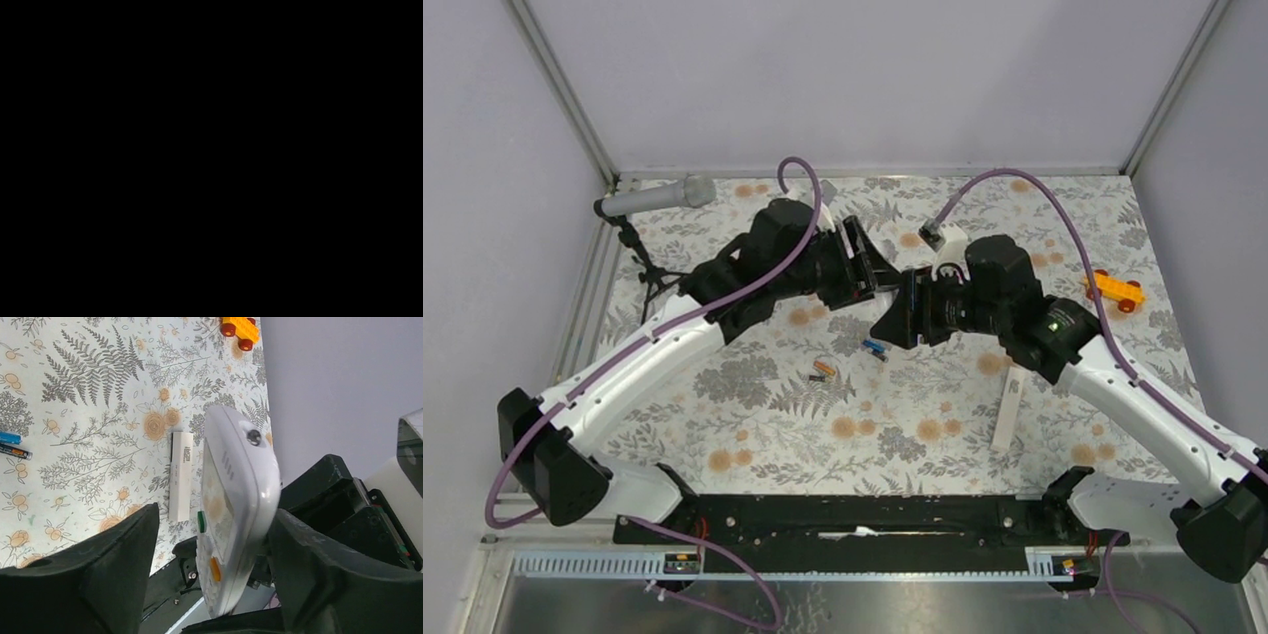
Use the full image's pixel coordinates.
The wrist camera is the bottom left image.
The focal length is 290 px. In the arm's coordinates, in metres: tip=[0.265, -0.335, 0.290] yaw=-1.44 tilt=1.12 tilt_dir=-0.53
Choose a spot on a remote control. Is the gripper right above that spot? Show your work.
Remote control: at (238, 469)
Spot straight below the gripper: (25, 481)
Gap right in the picture ≈ -0.028 m (measured in the arm's xy plane; from this camera angle, the point appears right of the landing spot)
Gap up in the picture ≈ 0.026 m
Picture right, in the arm's axes = (cos(yaw), sin(yaw)) = (cos(-1.44), sin(-1.44)) = (0.130, -0.991)
Picture up, in the arm's axes = (-sin(yaw), cos(yaw)) = (0.991, 0.130)
Move = gap right * picture right + gap up * picture up = -0.028 * (0.130, -0.991) + 0.026 * (0.991, 0.130) = (0.022, 0.031) m
Target = tip + move = (0.265, -0.335) + (0.022, 0.031) = (0.287, -0.304) m
Distance to move = sqrt(0.022^2 + 0.031^2) = 0.038 m
Lined up (within 0.02 m)? 0.038 >= 0.02, so no
